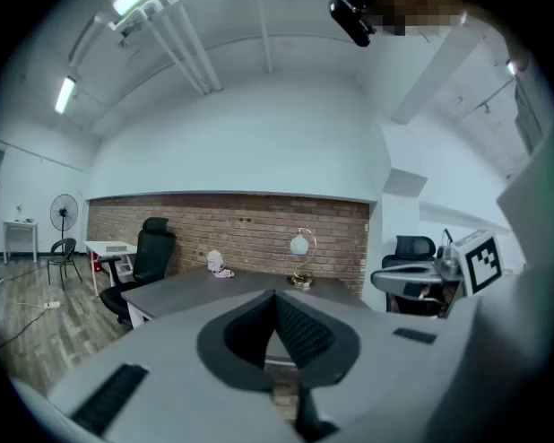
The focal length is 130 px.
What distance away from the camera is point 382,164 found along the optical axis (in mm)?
858

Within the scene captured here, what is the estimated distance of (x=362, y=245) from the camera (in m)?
1.049

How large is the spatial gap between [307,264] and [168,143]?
1.969 m

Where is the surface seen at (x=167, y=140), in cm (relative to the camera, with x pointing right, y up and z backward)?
(-129.5, 97.2, -118.8)

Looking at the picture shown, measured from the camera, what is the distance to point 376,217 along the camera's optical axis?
954 mm

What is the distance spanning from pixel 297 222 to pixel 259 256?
0.429 m

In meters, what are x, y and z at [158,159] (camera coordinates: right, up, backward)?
(-1.368, 0.730, -1.172)

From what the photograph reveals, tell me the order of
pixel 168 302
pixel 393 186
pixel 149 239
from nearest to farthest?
pixel 168 302
pixel 393 186
pixel 149 239

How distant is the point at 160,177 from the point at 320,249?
5.824ft

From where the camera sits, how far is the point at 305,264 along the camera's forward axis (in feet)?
3.530

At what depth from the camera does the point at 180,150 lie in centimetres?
114.7

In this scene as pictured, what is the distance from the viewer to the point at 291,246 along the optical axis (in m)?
0.944

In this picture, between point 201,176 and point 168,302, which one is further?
point 201,176

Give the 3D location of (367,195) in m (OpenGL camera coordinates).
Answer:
(0.727, 0.206, -0.956)

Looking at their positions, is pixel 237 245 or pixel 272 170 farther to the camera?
pixel 237 245

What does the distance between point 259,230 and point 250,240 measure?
0.398 ft

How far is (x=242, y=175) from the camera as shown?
3.456 feet

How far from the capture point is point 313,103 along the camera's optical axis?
1066 mm

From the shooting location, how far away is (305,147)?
1029 mm

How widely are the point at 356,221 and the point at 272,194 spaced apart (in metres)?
0.753

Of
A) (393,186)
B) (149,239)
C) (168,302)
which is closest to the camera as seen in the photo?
(168,302)

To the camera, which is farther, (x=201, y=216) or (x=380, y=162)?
(x=201, y=216)

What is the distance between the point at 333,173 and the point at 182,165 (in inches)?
55.13
